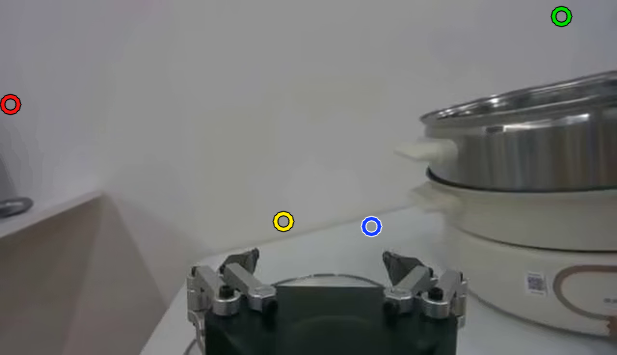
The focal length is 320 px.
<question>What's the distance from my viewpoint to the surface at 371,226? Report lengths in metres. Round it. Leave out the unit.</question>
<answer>0.66</answer>
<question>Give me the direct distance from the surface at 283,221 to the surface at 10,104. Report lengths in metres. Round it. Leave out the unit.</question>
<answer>0.61</answer>
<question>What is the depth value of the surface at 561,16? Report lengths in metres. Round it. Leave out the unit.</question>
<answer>0.66</answer>
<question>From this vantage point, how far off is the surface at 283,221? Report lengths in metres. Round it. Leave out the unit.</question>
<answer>0.73</answer>
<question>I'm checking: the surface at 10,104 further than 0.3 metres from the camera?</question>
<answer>Yes.</answer>
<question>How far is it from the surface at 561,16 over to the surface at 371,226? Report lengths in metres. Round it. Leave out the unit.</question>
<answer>0.59</answer>
